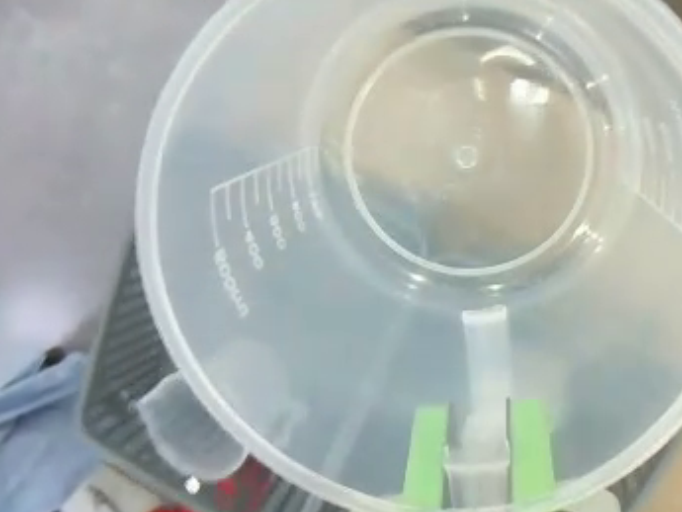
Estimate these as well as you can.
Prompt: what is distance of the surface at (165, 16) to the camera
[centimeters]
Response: ~163.7cm.

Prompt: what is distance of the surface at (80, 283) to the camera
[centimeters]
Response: ~183.3cm.

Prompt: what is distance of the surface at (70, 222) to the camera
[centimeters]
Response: ~181.1cm.

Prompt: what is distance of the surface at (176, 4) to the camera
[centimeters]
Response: ~162.3cm.

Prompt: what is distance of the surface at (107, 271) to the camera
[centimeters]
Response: ~180.0cm.

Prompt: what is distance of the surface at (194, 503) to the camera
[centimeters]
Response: ~59.1cm.

